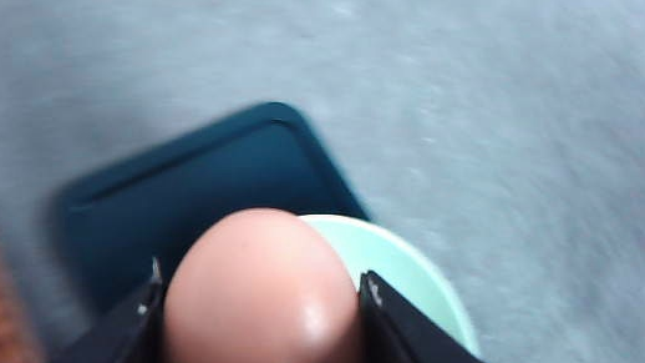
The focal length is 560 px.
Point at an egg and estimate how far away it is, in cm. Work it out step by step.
Position in the image: (264, 356)
Edge pixels: (163, 332), (361, 332)
Size in the image = 361 - 163 = 198 px
Physical size: about 3.9 cm
Depth = focal length * physical size / size in the image = 560 * 3.9 / 198 = 11.0 cm
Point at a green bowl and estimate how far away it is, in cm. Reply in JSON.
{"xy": [366, 245], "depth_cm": 28.7}
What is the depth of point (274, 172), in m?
0.350
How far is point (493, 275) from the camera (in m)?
0.354
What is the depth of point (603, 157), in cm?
41.2
